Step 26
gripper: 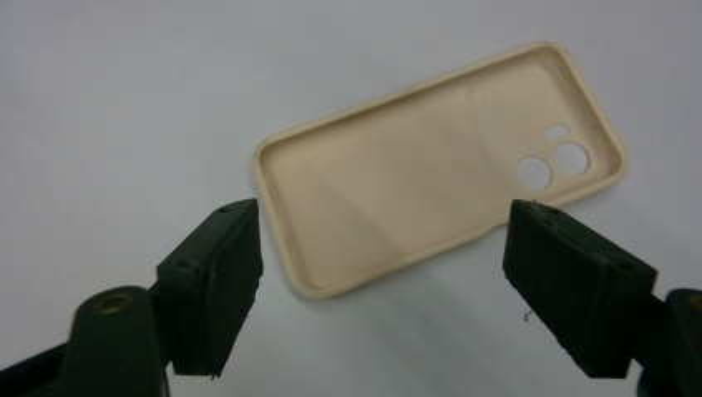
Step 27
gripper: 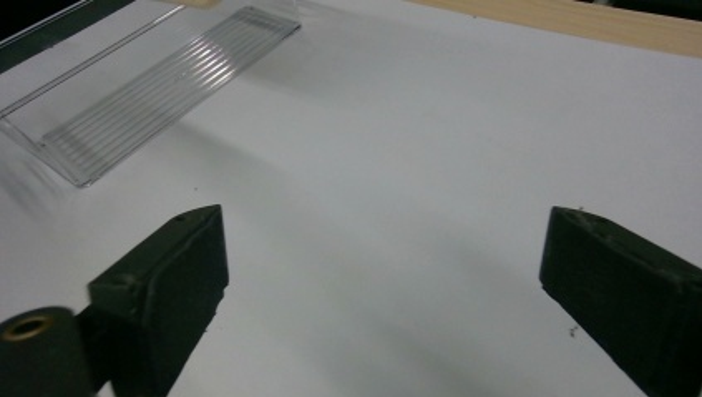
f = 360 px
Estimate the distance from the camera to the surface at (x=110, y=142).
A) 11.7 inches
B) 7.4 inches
A
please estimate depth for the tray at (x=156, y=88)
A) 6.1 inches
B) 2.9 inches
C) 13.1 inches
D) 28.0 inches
C
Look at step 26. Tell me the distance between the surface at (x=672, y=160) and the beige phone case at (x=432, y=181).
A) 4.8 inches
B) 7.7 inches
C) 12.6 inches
A
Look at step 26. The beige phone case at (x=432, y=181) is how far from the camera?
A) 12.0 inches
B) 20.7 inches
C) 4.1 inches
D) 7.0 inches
D
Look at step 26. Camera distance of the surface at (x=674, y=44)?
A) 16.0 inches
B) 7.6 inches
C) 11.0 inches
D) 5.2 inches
B
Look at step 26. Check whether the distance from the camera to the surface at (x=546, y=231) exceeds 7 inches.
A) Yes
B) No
B
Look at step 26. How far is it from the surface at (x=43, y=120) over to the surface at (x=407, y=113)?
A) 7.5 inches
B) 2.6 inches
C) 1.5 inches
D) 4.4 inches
A
